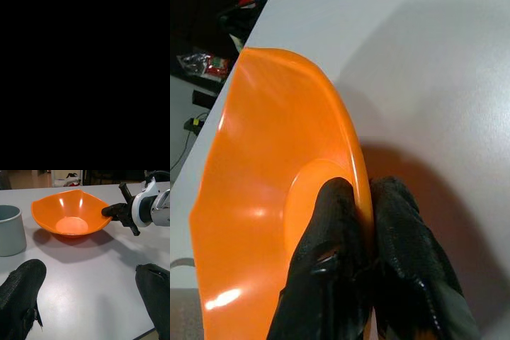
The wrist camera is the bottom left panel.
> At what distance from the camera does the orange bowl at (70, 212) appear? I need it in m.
0.417
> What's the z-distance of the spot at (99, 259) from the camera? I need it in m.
0.304
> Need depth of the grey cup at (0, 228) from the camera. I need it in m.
0.240
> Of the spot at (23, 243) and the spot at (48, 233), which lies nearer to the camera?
spot at (23, 243)
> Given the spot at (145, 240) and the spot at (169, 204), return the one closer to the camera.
spot at (169, 204)
